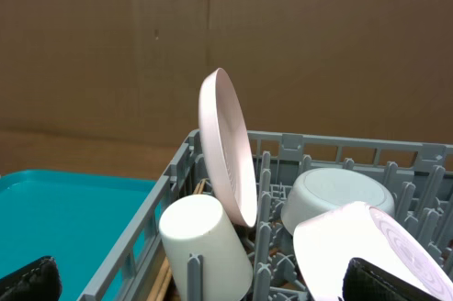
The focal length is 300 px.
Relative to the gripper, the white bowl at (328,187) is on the right.
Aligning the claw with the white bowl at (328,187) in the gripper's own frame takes 13.2 centimetres right and 8.0 centimetres down.
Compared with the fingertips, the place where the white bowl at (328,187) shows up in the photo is higher.
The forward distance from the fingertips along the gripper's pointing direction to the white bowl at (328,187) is 20.1 centimetres.
